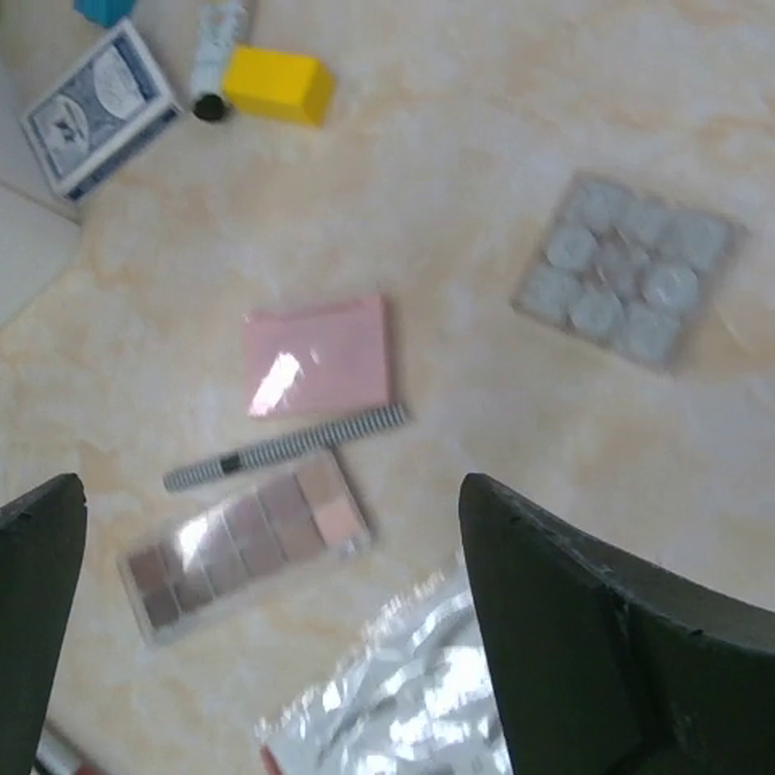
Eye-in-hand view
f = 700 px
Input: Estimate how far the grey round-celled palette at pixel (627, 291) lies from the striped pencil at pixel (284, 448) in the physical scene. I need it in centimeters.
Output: ~16.6 cm
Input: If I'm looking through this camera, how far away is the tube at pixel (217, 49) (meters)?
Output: ~0.369 m
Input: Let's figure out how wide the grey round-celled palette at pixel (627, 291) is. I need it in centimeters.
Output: ~7.0 cm
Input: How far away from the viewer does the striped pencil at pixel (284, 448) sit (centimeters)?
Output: ~34.1 cm
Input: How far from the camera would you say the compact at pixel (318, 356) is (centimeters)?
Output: ~33.4 cm
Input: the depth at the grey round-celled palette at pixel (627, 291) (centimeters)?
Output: ~28.6 cm
